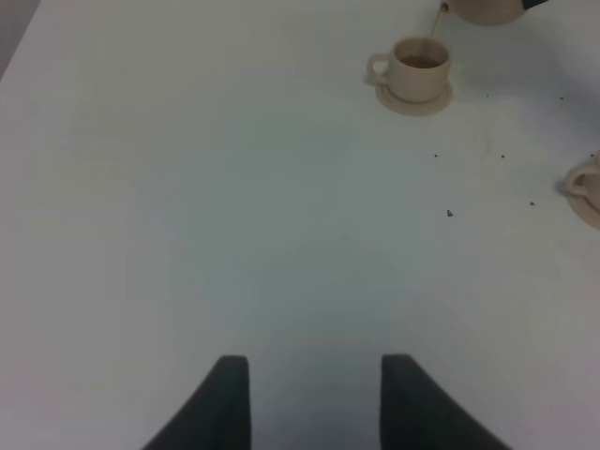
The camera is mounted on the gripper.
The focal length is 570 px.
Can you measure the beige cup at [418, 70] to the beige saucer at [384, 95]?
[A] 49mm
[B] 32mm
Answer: [A]
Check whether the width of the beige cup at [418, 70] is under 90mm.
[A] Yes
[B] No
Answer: [A]
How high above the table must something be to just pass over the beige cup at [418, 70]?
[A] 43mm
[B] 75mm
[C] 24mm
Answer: [A]
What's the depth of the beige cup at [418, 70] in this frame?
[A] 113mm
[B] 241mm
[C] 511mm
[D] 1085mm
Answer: [C]
